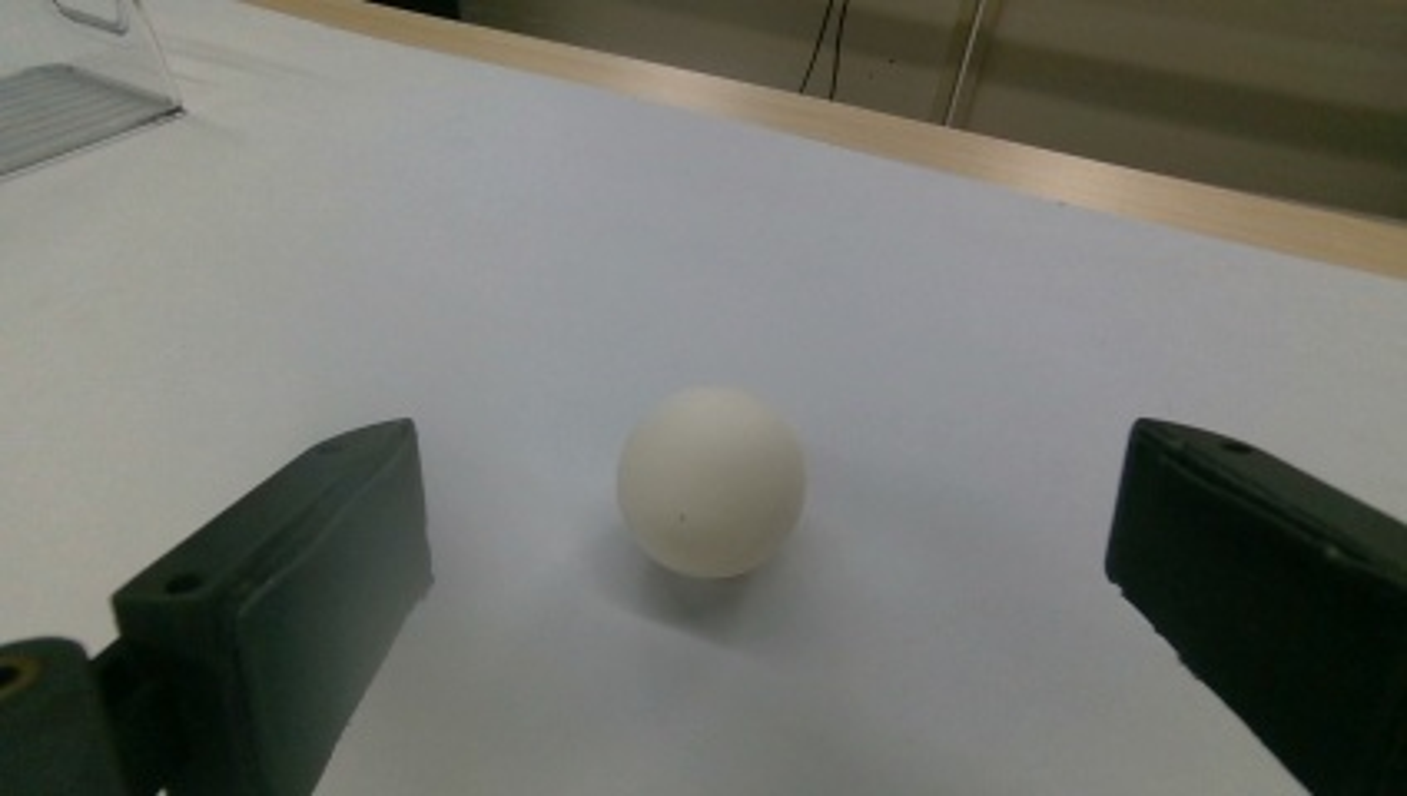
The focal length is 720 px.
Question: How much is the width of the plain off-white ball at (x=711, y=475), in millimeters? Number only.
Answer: 38

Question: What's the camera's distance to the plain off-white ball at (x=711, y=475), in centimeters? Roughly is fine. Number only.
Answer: 14

